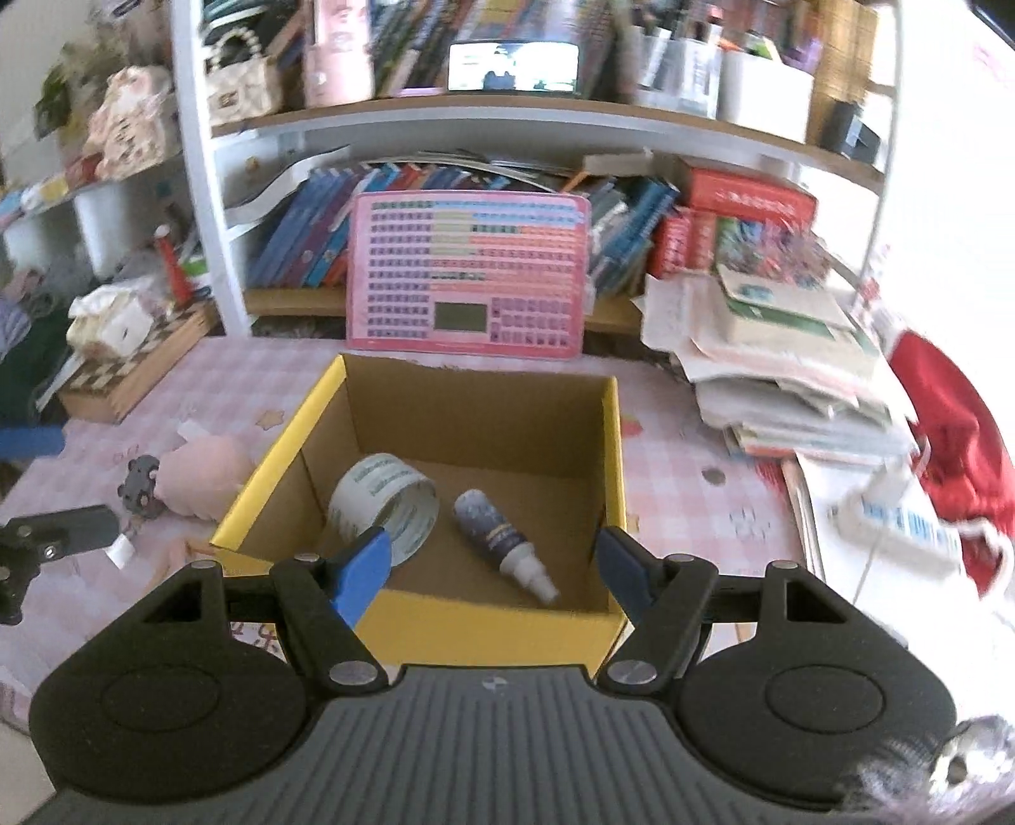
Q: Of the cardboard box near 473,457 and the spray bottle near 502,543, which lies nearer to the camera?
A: It looks like the spray bottle is nearer.
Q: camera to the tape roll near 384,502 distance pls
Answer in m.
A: Estimated at 0.319 metres.
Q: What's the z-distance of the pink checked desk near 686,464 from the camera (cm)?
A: Approximately 46.6 centimetres.
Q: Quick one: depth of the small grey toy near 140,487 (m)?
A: That's 0.372 metres.
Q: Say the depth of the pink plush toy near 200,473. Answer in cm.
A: The depth is 36.1 centimetres.
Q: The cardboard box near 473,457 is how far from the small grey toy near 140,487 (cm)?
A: Roughly 34.2 centimetres in a straight line.
